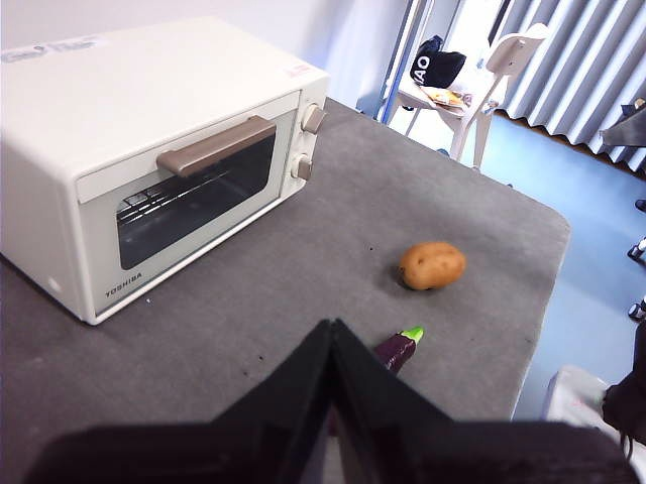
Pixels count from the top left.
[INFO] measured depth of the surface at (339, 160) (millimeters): 825
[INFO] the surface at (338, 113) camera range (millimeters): 968
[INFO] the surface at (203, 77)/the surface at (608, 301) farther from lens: surface at (608, 301)
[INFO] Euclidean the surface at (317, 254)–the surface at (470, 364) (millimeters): 239
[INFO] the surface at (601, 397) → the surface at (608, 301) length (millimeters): 1584
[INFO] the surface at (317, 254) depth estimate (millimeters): 628
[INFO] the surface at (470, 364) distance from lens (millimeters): 547
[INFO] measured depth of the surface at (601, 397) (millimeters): 547
